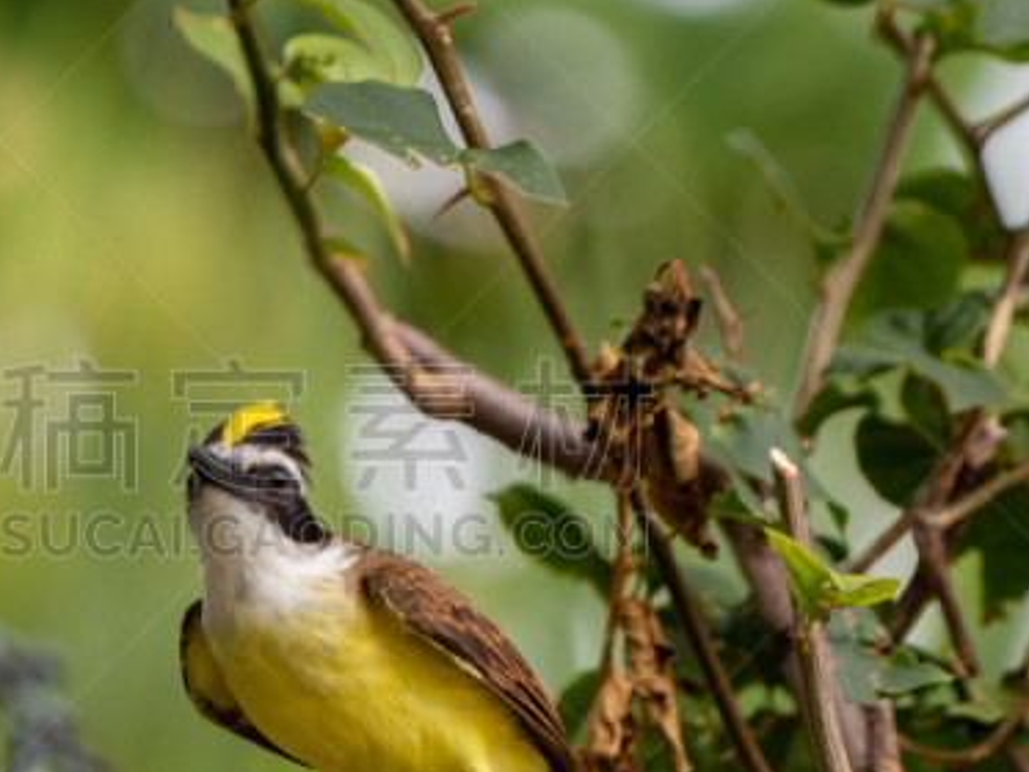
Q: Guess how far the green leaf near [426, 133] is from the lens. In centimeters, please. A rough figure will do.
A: 63
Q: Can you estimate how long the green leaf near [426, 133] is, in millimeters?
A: 68
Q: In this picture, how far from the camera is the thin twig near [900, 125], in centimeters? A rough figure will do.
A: 79
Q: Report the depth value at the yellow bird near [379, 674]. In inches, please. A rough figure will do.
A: 31
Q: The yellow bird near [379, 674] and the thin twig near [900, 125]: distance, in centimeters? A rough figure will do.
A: 23
